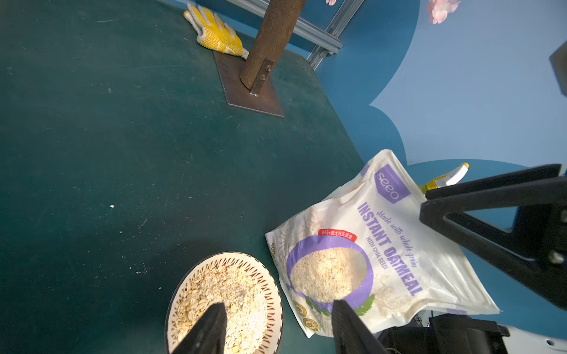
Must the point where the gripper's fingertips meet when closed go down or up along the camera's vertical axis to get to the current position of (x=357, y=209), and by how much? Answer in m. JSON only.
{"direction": "up", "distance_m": 0.033}

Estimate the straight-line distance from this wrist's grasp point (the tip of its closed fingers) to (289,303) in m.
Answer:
0.208

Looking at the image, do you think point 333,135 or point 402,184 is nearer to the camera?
point 402,184

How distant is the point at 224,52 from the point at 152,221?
370 mm

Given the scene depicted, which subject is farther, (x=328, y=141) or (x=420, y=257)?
(x=328, y=141)

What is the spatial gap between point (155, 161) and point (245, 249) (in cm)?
16.3

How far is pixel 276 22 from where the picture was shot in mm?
328

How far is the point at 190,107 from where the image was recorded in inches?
12.86

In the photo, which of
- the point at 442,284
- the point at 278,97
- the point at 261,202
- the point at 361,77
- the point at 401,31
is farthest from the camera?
the point at 361,77

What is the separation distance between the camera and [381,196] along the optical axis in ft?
0.632

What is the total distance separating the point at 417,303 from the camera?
186mm

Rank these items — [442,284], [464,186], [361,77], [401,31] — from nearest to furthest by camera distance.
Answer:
1. [464,186]
2. [442,284]
3. [401,31]
4. [361,77]

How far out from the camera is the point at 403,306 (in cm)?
19.0

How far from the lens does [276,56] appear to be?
1.218 ft

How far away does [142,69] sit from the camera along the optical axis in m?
0.306

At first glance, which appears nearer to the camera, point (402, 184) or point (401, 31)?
point (402, 184)

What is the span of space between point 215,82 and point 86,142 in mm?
230

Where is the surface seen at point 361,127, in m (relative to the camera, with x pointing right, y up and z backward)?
(0.261, 0.188, -0.628)

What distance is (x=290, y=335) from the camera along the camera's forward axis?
10.52 inches

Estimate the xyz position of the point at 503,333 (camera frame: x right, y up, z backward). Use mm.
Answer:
(297, -174, -260)

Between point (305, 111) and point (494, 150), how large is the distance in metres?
0.436

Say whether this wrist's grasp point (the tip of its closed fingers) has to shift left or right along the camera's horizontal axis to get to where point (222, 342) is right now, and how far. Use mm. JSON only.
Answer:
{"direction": "left", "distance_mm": 22}

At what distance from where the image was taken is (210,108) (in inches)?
13.69

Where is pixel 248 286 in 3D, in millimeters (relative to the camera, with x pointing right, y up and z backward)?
(-34, -100, -223)

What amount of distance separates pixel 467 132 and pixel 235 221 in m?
0.569

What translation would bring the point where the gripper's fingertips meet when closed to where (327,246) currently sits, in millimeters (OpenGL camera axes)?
(53, -7, -124)
